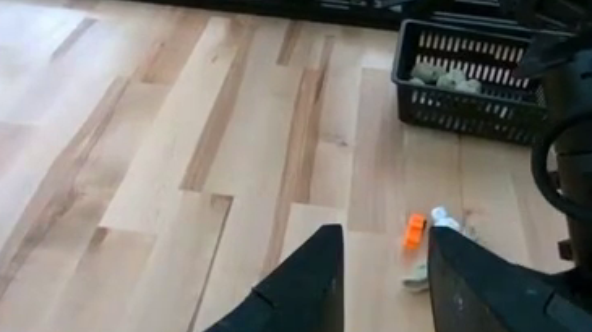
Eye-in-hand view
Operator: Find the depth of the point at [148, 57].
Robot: Its depth is about 535 mm.
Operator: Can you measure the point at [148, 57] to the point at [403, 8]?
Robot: The distance is about 278 mm.
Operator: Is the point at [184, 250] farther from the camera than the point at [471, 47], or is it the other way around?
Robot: I think the point at [471, 47].
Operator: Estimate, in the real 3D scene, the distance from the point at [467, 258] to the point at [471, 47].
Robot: My estimate is 463 mm.
